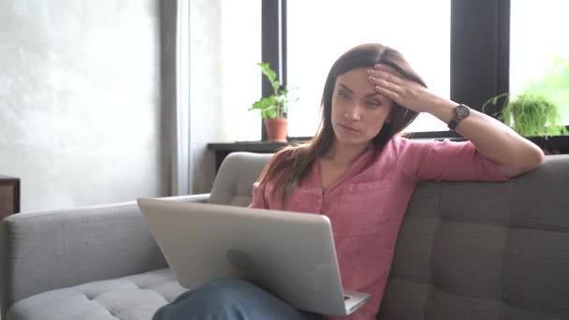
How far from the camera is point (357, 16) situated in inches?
84.7

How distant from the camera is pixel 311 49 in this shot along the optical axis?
7.98ft

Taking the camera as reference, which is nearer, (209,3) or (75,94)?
(75,94)

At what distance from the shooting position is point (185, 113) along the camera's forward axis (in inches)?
95.5

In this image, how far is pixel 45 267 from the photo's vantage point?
129 centimetres

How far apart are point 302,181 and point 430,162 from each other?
12.0 inches

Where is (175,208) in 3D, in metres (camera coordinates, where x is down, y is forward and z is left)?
(0.09, 0.80, 0.20)

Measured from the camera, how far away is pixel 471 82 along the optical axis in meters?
1.69

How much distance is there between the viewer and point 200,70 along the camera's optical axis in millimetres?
2508

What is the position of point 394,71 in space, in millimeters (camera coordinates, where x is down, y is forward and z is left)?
(-201, 987, -250)

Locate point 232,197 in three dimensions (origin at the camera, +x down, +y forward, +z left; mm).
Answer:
(146, 1673, 200)

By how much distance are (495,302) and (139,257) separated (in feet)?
3.68

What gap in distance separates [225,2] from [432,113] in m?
2.02

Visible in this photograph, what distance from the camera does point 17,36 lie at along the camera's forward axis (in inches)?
76.7

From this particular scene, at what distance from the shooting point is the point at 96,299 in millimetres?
1228

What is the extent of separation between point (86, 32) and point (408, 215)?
186 centimetres

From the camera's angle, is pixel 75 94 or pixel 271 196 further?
pixel 75 94

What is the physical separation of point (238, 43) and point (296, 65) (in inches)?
17.1

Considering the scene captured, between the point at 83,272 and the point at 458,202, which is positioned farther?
the point at 83,272

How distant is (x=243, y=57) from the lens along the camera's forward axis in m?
2.72

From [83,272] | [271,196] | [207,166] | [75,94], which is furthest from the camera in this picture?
[207,166]

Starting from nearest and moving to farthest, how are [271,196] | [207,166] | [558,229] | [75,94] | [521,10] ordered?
[558,229]
[271,196]
[521,10]
[75,94]
[207,166]

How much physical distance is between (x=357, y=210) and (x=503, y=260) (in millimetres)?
314
